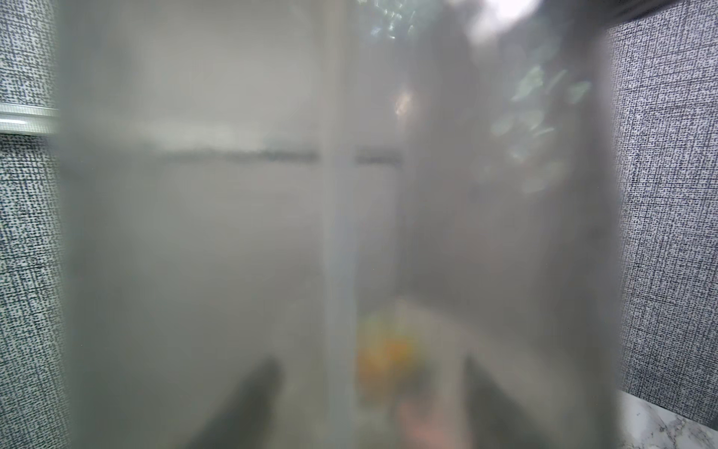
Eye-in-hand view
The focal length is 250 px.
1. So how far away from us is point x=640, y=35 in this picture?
49 centimeters
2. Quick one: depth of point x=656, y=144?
48 centimeters
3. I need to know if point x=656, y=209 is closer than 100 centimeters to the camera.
Yes
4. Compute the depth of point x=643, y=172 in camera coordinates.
50 centimeters
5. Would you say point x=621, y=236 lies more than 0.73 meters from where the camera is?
No
